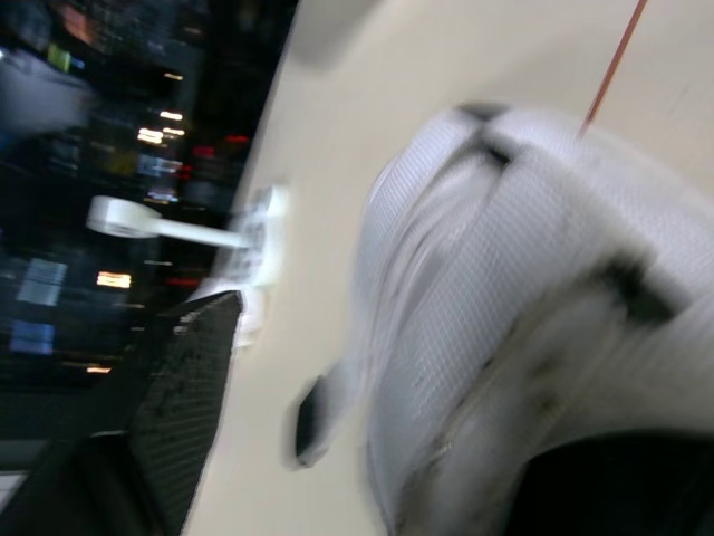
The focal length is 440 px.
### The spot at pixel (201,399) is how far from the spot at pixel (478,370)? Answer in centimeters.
5.0cm.

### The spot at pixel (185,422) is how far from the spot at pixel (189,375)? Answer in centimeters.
0.8cm.

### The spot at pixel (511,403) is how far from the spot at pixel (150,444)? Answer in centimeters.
5.2cm.

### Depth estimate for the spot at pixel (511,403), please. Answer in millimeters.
61mm.

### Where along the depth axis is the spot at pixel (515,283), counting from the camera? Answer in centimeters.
6.1cm.

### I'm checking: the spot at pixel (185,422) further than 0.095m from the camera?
Nope.

